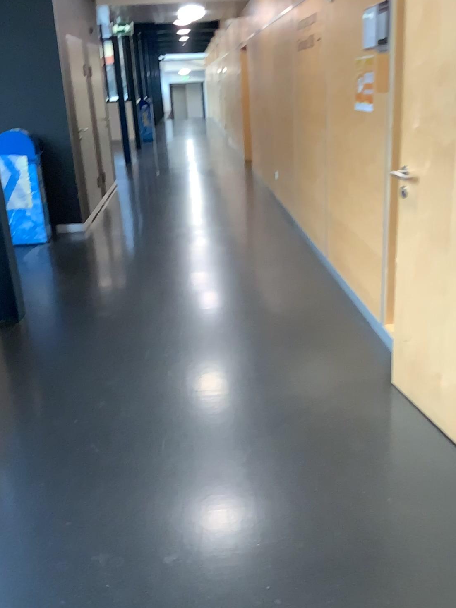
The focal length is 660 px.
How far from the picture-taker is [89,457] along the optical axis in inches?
108

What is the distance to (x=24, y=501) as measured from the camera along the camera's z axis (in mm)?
2461

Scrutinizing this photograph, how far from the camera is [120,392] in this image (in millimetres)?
3304

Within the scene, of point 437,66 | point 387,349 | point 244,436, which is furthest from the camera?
point 387,349

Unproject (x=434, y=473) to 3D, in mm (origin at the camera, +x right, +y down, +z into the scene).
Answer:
(793, 651, 2494)

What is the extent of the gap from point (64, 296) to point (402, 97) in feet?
9.16

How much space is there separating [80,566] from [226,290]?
2.95m

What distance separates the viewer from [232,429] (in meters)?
2.90

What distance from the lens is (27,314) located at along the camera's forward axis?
440 centimetres

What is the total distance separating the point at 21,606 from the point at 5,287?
3.02m

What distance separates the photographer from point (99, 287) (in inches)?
192

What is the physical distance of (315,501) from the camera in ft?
7.76

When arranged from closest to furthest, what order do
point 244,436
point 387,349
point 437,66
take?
point 437,66
point 244,436
point 387,349

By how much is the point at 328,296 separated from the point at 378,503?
252 centimetres

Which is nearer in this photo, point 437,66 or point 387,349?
point 437,66

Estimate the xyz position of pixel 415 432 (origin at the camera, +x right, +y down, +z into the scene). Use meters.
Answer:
(0.81, 0.55, 2.80)

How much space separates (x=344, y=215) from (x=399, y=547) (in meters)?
2.78

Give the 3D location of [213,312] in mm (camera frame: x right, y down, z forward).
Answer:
(-95, 53, 4395)

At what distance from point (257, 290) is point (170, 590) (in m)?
3.04

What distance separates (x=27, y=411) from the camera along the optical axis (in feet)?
10.4

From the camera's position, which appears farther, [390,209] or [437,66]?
[390,209]

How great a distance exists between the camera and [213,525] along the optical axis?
2271mm
